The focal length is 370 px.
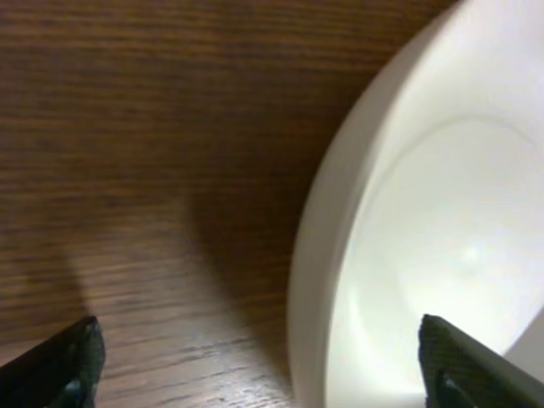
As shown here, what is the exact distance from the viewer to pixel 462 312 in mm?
161

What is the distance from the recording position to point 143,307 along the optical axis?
0.344 feet

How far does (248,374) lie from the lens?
12.2 centimetres

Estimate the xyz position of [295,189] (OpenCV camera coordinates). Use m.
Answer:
(0.007, -0.005, 0.122)

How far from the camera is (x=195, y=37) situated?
0.337 ft

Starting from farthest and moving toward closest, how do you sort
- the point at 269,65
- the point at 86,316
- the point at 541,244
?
the point at 541,244 > the point at 269,65 > the point at 86,316

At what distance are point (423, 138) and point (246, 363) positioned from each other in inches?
4.02

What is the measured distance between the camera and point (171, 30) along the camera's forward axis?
10.0 centimetres

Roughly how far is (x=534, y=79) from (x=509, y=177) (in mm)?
40

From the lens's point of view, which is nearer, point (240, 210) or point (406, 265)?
point (240, 210)

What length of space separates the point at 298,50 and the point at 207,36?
2.9 cm

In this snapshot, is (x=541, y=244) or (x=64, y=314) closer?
(x=64, y=314)

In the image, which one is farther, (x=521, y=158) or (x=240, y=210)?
(x=521, y=158)

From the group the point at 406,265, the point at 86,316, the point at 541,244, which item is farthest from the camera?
the point at 541,244

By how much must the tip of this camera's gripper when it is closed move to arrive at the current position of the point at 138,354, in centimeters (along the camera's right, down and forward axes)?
(-3.4, 1.0, 1.1)

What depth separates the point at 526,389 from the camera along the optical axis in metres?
0.06

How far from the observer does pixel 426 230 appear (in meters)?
0.15

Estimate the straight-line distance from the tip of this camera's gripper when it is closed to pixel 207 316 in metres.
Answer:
0.02

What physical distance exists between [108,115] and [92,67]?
13 millimetres

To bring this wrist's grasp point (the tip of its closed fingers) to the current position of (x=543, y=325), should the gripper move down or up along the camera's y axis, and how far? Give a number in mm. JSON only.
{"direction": "down", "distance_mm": 24}

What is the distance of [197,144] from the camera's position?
0.350ft

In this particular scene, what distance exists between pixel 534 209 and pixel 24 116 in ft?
0.66

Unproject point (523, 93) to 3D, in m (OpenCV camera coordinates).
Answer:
(0.101, -0.045, 0.152)

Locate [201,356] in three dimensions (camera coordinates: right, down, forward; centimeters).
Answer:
(-2.2, 4.8, 11.4)

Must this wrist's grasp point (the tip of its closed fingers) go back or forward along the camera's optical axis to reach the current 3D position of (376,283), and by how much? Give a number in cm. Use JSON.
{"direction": "forward", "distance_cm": 4.5}

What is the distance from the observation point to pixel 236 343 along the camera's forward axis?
0.390 feet
